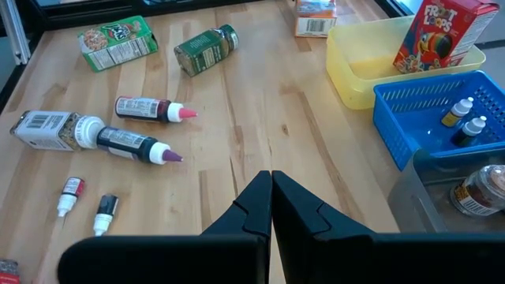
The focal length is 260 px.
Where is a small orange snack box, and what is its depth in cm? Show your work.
Pixel: (309, 16)
Edges: (296, 18), (335, 18)
Size in the image = 335 - 296 = 39 px
Physical size ≈ 7.0 cm
Depth = focal length × physical size / size in the image = 260 × 7.0 / 39 = 46.7 cm
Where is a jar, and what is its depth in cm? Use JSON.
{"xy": [477, 196], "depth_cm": 26.0}
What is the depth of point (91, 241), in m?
0.035
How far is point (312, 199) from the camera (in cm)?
7.7
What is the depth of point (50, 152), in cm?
36.6
